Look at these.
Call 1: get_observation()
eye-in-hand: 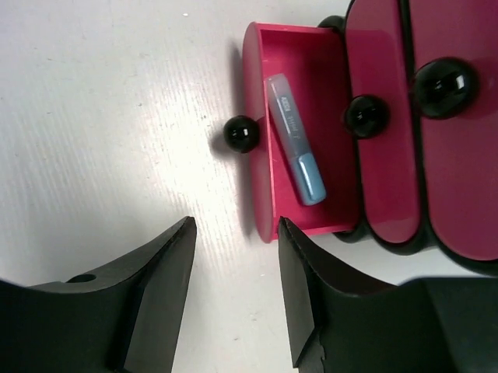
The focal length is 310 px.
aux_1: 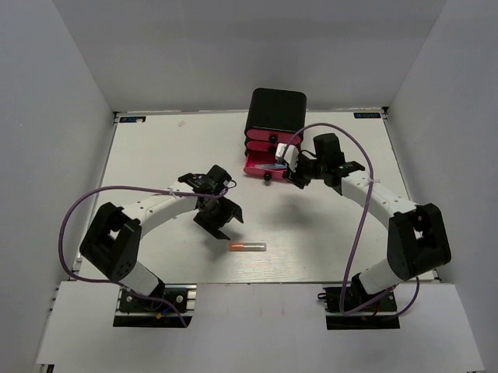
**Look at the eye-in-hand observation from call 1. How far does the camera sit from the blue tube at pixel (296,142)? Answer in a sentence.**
I'd estimate 26.5 centimetres.

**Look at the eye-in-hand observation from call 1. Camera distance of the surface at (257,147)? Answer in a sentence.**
It's roughly 25.0 centimetres from the lens.

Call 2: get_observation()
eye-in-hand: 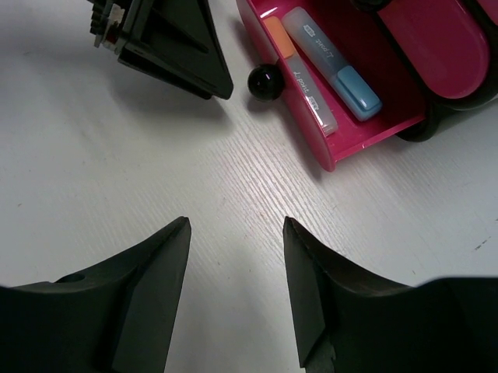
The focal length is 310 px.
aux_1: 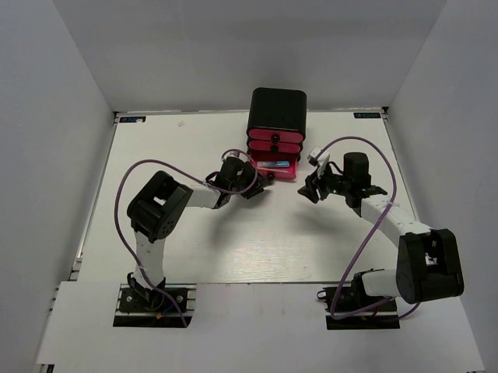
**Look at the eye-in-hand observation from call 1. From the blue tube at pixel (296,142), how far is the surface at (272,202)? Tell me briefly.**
About 6.6 centimetres.

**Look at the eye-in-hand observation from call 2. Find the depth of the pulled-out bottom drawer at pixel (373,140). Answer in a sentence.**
It's roughly 22.9 centimetres from the lens.

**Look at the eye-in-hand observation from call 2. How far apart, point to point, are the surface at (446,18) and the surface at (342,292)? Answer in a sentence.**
I'd say 17.4 centimetres.

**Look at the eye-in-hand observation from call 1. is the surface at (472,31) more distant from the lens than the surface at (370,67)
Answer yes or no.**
no

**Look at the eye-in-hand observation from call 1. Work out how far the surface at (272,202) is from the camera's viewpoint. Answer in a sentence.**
That's 23.0 centimetres.

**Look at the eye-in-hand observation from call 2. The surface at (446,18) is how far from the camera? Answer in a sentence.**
That's 16.2 centimetres.

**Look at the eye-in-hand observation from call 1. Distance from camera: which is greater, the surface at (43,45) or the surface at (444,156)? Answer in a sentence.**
The more distant is the surface at (43,45).

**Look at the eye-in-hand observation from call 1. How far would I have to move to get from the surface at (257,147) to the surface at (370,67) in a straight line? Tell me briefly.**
Best guess: 10.1 centimetres.

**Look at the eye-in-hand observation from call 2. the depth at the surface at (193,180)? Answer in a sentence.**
The depth is 26.0 centimetres.

